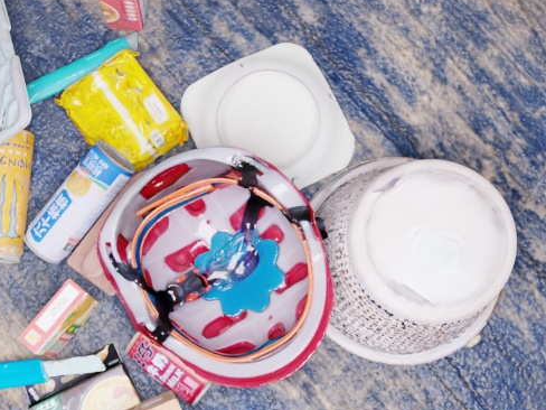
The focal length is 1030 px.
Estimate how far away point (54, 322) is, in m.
1.041
